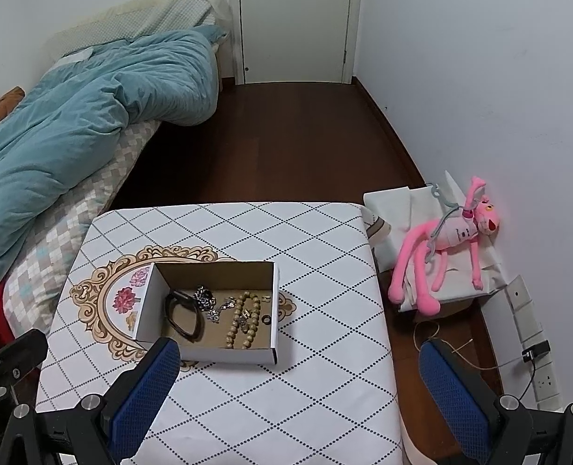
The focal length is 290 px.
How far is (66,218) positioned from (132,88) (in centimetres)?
42.7

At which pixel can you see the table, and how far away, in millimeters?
(311,398), 319 millimeters

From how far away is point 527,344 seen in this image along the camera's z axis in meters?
0.512

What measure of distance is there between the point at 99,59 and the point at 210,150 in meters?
1.015

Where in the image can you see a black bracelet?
(183, 319)

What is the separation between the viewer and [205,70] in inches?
48.19

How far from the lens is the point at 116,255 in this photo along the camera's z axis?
46.9 cm

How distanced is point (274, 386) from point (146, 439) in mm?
195

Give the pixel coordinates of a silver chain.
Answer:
[208, 303]

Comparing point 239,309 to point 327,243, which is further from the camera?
point 327,243

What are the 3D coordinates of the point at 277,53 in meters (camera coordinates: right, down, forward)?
(-0.084, -1.385, 1.910)

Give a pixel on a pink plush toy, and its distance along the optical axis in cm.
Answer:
(446, 244), 74.8 cm

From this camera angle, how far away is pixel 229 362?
0.343 meters

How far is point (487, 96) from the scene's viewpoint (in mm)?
640

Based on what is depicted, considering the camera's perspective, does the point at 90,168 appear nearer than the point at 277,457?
No

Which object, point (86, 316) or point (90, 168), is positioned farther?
point (90, 168)

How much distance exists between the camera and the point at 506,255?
2.094ft

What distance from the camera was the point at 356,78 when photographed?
2052mm

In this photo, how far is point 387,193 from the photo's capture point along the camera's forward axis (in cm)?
89.8

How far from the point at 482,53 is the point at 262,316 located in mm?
955

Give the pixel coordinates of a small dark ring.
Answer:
(265, 319)

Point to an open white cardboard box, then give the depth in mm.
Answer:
(226, 354), 313 mm

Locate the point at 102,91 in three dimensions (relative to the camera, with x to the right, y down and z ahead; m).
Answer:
(-0.489, -0.386, 0.585)
